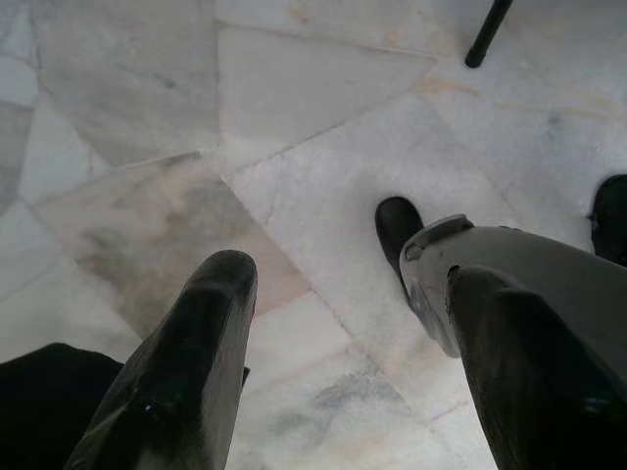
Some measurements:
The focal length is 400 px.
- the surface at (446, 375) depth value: 65.0 cm
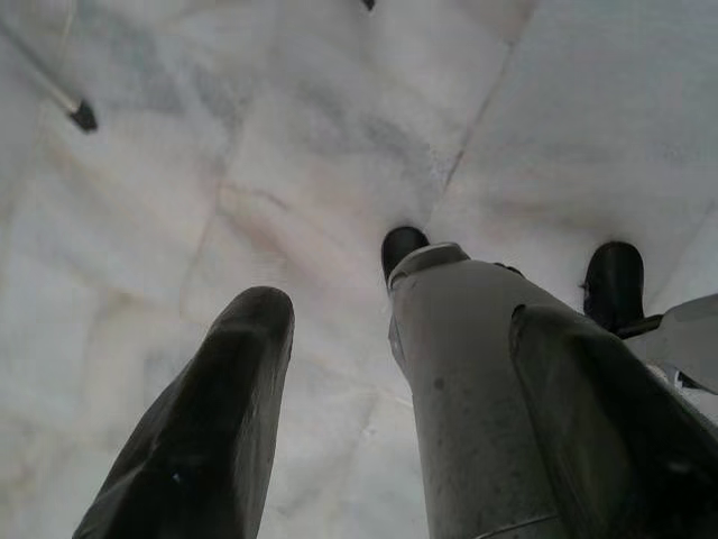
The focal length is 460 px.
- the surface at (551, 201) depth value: 60.4 cm
